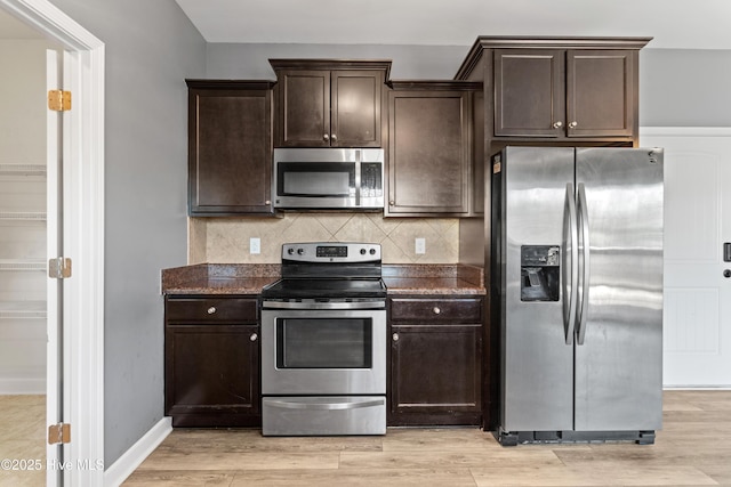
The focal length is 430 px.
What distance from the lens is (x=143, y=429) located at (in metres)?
2.36

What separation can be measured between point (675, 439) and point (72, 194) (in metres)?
3.51

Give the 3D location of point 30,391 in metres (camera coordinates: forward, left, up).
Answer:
(3.25, 2.56, -1.13)

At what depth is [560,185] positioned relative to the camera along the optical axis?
245 cm

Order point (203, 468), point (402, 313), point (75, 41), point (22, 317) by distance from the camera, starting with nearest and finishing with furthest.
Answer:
point (75, 41) → point (203, 468) → point (402, 313) → point (22, 317)

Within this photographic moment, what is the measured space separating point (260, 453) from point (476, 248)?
5.99 feet

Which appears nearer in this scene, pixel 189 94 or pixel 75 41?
pixel 75 41

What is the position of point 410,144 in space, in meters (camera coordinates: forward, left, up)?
(2.98, -0.32, 0.70)

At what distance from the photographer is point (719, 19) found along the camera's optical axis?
3.00 m

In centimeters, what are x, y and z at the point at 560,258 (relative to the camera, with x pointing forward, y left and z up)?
(245, -112, -9)

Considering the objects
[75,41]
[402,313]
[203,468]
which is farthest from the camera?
[402,313]

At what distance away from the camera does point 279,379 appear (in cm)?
256

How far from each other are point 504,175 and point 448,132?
2.18ft

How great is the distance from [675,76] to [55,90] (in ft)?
13.9

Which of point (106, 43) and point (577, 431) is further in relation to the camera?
point (577, 431)

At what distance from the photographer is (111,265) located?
80.3 inches

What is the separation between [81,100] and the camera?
185 centimetres

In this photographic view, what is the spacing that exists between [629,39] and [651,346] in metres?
1.87

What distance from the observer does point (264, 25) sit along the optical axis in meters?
3.10

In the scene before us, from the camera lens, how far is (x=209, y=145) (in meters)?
2.97

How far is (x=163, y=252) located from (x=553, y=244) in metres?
2.33

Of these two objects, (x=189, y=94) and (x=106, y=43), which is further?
(x=189, y=94)

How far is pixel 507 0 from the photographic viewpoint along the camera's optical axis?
9.02 ft
